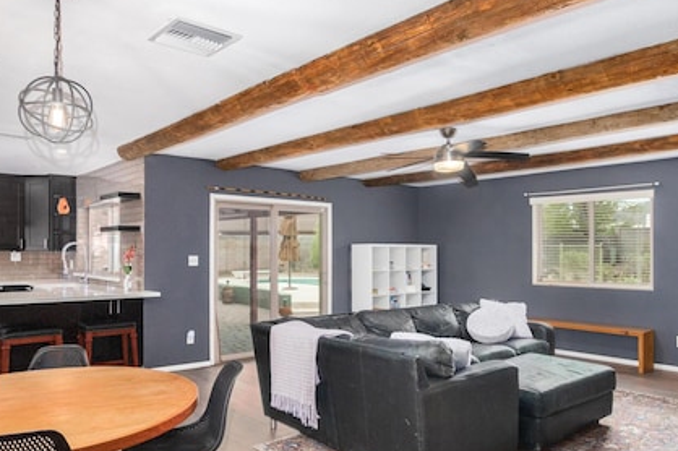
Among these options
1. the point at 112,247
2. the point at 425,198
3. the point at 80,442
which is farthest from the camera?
the point at 425,198

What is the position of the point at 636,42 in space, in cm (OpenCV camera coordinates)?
(170, -104, 303)

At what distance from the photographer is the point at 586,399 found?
12.7ft

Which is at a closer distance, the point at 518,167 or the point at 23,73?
the point at 23,73

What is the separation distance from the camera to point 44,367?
298 centimetres

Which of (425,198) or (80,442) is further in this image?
(425,198)

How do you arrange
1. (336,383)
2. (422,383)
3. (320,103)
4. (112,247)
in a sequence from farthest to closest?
(112,247) > (320,103) > (336,383) > (422,383)

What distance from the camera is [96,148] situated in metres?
5.81

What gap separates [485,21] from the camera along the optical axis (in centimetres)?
233

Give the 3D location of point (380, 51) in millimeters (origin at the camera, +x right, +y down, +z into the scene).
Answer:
(216, -916, 2767)

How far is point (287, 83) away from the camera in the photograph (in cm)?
335

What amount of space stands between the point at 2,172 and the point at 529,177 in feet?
24.9

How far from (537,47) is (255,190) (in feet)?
14.4

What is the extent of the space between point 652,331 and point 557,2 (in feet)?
17.4

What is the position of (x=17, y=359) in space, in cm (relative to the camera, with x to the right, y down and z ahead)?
(-318, 132, 499)

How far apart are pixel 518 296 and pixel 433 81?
15.4 ft

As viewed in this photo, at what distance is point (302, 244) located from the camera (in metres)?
7.34

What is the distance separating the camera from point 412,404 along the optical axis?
2830 mm

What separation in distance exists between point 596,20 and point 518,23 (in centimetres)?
71

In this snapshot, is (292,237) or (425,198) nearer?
(292,237)

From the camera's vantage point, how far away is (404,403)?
2.88m

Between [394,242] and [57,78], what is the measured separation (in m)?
6.59

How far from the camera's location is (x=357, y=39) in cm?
287
